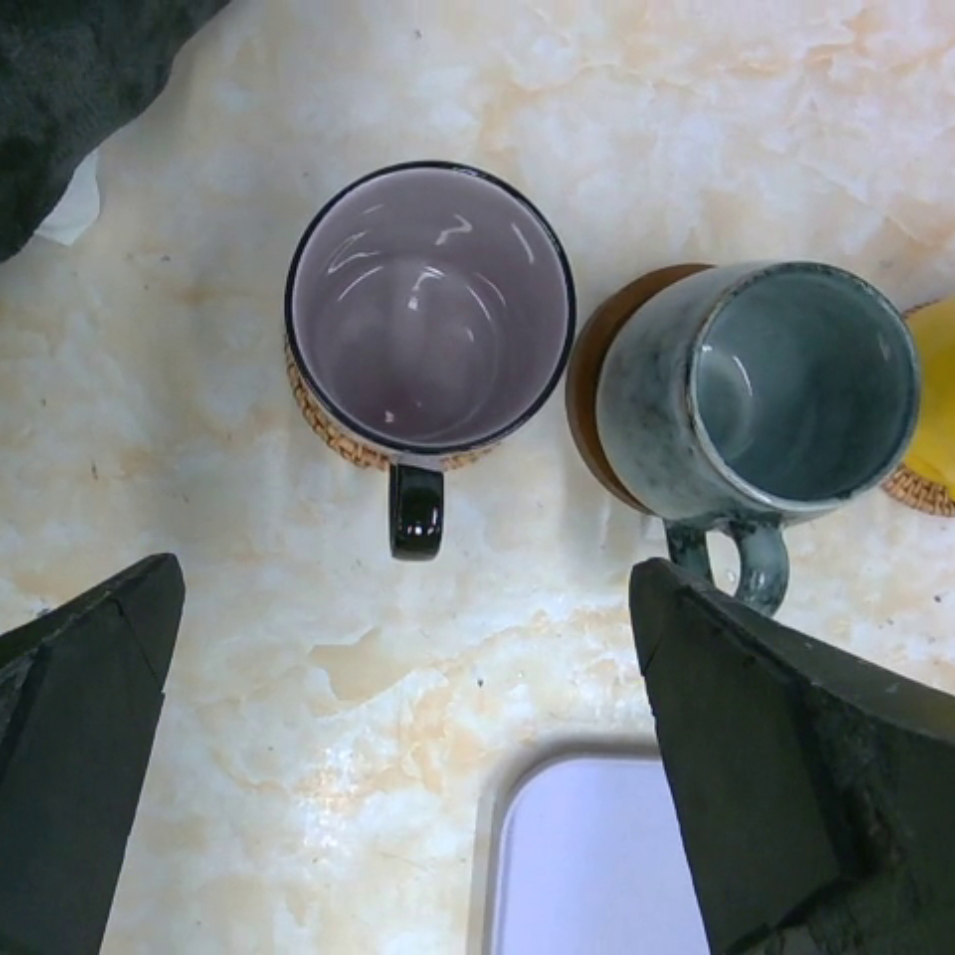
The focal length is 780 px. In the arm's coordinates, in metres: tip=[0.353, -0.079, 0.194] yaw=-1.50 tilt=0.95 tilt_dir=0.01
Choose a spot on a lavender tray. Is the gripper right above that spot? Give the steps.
Lavender tray: at (589, 856)
Where the gripper would land: (379, 556)
Gap right in the image: about 0.090 m
Gap up in the image: about -0.129 m
Image right, in the arm's axes = (cos(yaw), sin(yaw)) = (cos(-1.50), sin(-1.50)) = (0.071, -0.997)
Image up, in the arm's axes = (-sin(yaw), cos(yaw)) = (0.997, 0.071)
Move = gap right * image right + gap up * image up = 0.090 * (0.071, -0.997) + (-0.129) * (0.997, 0.071) = (-0.122, -0.099) m
Target = tip + move = (0.353, -0.079) + (-0.122, -0.099) = (0.231, -0.178) m
Distance to move = sqrt((-0.122)^2 + (-0.099)^2) = 0.157 m
Lined up (within 0.02 m)? 0.157 >= 0.02, so no
